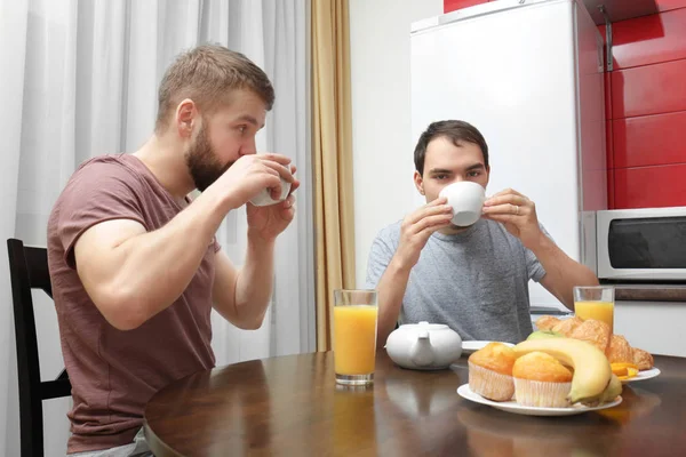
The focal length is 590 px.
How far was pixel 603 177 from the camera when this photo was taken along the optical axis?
8.55 ft

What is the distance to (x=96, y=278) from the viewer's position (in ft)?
3.20

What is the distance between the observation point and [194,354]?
1.20 m

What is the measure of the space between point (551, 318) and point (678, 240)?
4.72 feet

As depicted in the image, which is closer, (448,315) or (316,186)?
(448,315)

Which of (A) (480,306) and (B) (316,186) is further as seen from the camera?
(B) (316,186)

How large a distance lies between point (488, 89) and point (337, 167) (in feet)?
3.32

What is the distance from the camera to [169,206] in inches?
49.3

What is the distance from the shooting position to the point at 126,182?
3.74 feet

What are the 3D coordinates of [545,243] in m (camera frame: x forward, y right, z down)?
(1.60, 0.55, 0.04)

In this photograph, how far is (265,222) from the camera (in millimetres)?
1416

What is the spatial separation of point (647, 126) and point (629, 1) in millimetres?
541

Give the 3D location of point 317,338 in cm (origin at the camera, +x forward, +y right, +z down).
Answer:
(303, -13, 56)

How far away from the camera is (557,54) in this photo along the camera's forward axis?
7.53 ft

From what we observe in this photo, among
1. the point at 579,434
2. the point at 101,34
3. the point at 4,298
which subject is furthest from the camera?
the point at 101,34

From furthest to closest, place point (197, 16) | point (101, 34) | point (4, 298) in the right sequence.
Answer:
1. point (197, 16)
2. point (101, 34)
3. point (4, 298)

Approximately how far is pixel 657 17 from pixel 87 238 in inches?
103

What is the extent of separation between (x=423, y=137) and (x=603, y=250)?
97cm

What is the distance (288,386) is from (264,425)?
23 cm

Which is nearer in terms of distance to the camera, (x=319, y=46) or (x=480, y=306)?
(x=480, y=306)

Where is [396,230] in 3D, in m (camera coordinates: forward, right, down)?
(1.85, 0.17, 0.01)

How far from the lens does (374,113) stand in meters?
3.30

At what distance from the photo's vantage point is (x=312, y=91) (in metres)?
3.13
